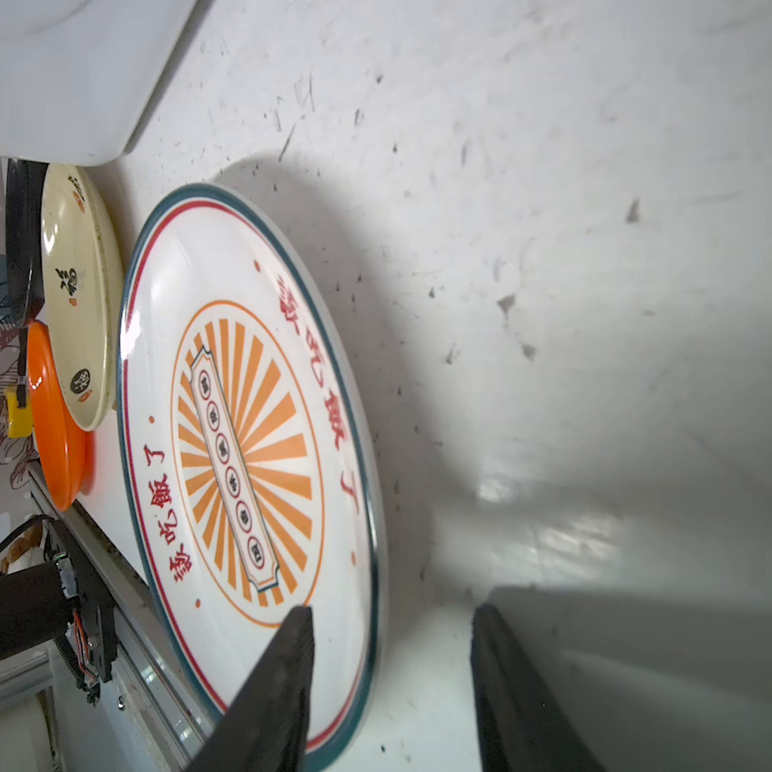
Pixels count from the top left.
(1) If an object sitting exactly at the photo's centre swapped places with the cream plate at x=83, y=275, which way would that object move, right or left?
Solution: Left.
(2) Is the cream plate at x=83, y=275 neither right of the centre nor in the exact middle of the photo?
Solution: Yes.
